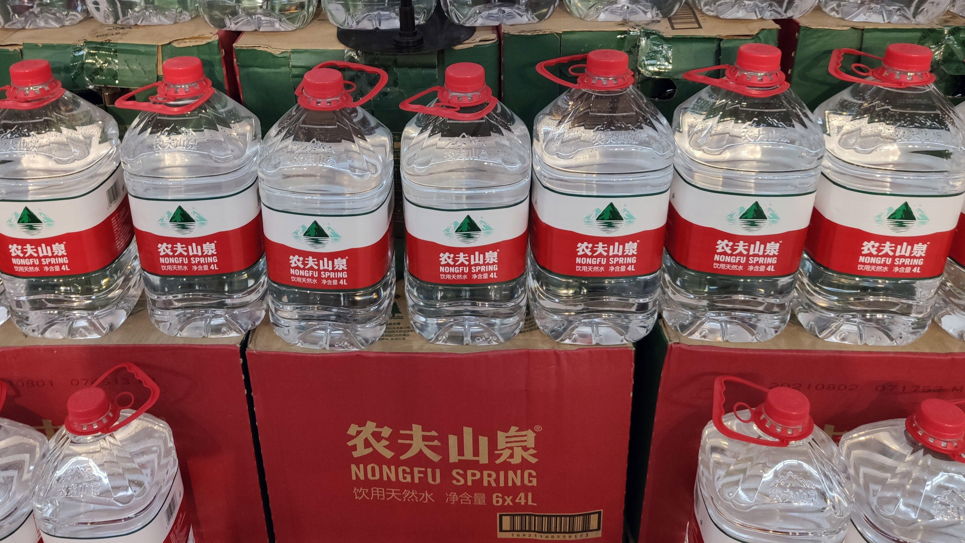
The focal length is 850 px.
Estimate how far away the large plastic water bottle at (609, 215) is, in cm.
95.0
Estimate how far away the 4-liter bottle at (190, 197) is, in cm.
99.4
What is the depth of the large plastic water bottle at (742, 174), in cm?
94.3
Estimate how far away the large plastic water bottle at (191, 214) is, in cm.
99.4
